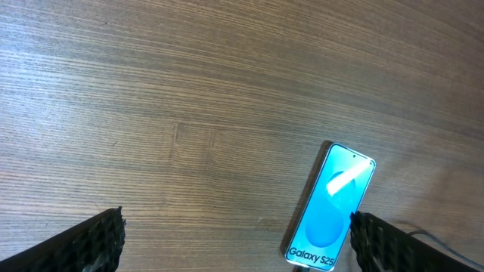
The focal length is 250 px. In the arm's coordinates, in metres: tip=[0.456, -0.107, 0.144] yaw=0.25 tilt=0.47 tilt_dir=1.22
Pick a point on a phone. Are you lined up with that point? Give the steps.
Phone: at (345, 172)
Going straight down, the gripper lands at: (198, 158)
Offset right in the picture ≈ 0.170 m
Offset up in the picture ≈ -0.021 m
Picture right, in the arm's axes = (cos(yaw), sin(yaw)) = (cos(0.25), sin(0.25)) = (0.969, 0.247)
Picture up, in the arm's axes = (-sin(yaw), cos(yaw)) = (-0.247, 0.969)
Move = offset right · picture right + offset up · picture up = 0.170 · (0.969, 0.247) + (-0.021) · (-0.247, 0.969) = (0.170, 0.022) m
Goal = tip + move = (0.456, -0.107) + (0.170, 0.022) = (0.626, -0.085) m
Distance to move = √(0.170² + 0.022²) = 0.171 m
Lined up (within 0.02 m)? 0.171 ≥ 0.02, so no
